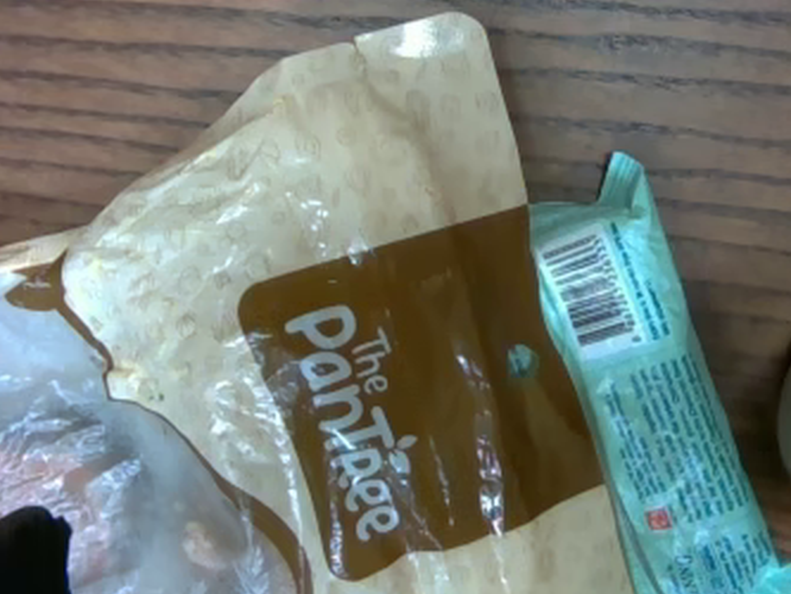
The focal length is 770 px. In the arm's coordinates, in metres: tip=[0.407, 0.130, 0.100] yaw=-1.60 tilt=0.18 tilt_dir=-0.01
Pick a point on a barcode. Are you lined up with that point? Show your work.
Barcode: at (573, 260)
Where the gripper would land: (477, 355)
Gap right in the picture ≈ 0.021 m
Gap up in the picture ≈ 0.018 m
Picture right, in the arm's axes = (cos(yaw), sin(yaw)) = (cos(-1.60), sin(-1.60)) = (-0.029, -1.000)
Picture up, in the arm's axes = (-sin(yaw), cos(yaw)) = (1.000, -0.029)
Move = gap right · picture right + gap up · picture up = 0.021 · (-0.029, -1.000) + 0.018 · (1.000, -0.029) = (0.017, -0.022) m
Goal = tip + move = (0.407, 0.130) + (0.017, -0.022) = (0.424, 0.108) m
Length of the move = √(0.017² + (-0.022)²) = 0.028 m
Lined up (within 0.02 m)? 0.028 ≥ 0.02, so no
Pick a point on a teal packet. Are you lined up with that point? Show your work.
Teal packet: at (716, 590)
Where the gripper would land: (477, 355)
Gap right in the picture ≈ 0.058 m
Gap up in the picture ≈ -0.062 m
Picture right, in the arm's axes = (cos(yaw), sin(yaw)) = (cos(-1.60), sin(-1.60)) = (-0.029, -1.000)
Picture up, in the arm's axes = (-sin(yaw), cos(yaw)) = (1.000, -0.029)
Move = gap right · picture right + gap up · picture up = 0.058 · (-0.029, -1.000) + (-0.062) · (1.000, -0.029) = (-0.064, -0.056) m
Goal = tip + move = (0.407, 0.130) + (-0.064, -0.056) = (0.343, 0.074) m
Length of the move = √((-0.064)² + (-0.056)²) = 0.085 m
Lined up (within 0.02 m)? 0.085 ≥ 0.02, so no
